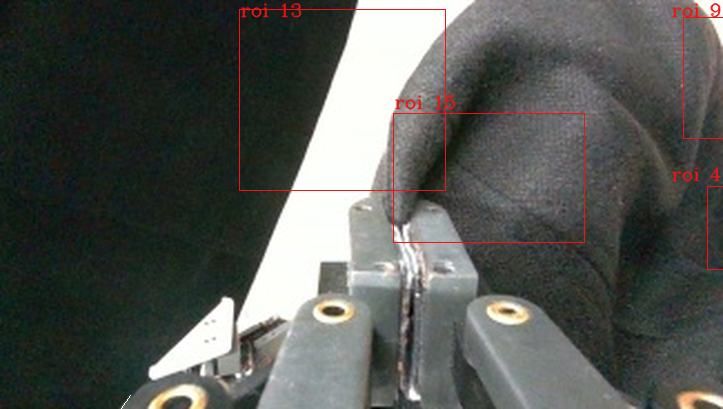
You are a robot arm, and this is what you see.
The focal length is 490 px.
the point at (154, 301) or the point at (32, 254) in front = the point at (32, 254)
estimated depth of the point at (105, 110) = 44.4 inches
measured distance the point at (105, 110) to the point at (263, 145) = 17.0 inches
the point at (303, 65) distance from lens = 56.7 inches
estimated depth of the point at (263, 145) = 55.7 inches
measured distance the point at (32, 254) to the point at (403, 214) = 50.0 inches
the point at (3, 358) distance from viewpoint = 44.3 inches
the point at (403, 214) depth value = 4.3 inches
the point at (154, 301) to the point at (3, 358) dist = 14.1 inches
